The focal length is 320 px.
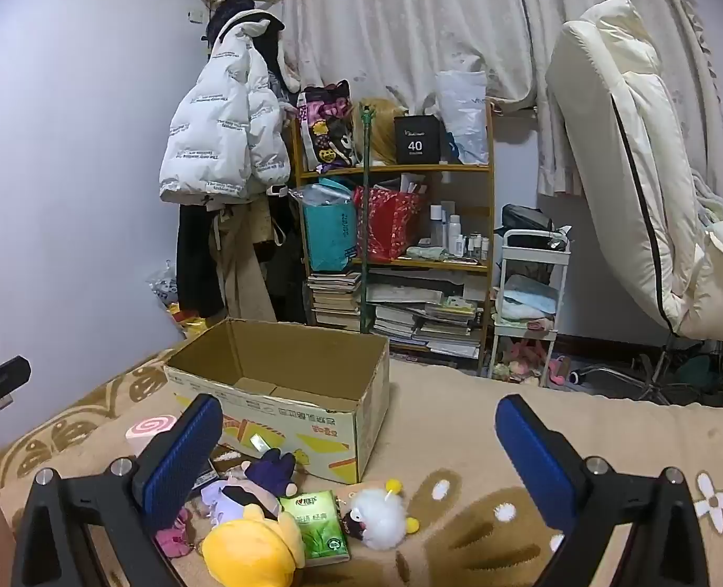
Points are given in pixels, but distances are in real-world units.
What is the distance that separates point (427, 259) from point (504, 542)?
93.4 centimetres

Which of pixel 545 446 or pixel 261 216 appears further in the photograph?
pixel 261 216

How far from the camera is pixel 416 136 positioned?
37.18 inches

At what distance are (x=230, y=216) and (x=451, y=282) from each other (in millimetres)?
847

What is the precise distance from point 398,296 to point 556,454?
43.26 inches

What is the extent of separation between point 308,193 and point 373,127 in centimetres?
32.3

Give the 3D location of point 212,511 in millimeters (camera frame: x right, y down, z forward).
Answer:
(-146, 212, 239)

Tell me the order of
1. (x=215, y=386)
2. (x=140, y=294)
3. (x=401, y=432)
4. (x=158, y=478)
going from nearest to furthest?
(x=158, y=478) → (x=215, y=386) → (x=401, y=432) → (x=140, y=294)

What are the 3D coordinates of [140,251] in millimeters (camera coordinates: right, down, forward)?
(-914, -183, 1110)

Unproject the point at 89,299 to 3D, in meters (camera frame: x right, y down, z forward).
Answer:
(-1.047, 0.011, 0.919)

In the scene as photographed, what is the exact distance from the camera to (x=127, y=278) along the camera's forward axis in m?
1.069

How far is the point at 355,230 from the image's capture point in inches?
44.14

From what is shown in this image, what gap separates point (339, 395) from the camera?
17.06 inches

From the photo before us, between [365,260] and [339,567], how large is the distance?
899mm

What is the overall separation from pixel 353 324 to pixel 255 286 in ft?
1.356

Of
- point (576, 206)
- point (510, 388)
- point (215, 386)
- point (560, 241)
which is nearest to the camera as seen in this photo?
point (215, 386)

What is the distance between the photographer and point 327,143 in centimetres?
104.5

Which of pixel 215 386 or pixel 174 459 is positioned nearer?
pixel 174 459

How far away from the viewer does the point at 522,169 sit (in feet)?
3.472

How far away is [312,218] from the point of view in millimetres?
1087

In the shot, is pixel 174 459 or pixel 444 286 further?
pixel 444 286

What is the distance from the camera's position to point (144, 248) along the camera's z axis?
44.33 inches

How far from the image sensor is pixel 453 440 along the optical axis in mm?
354
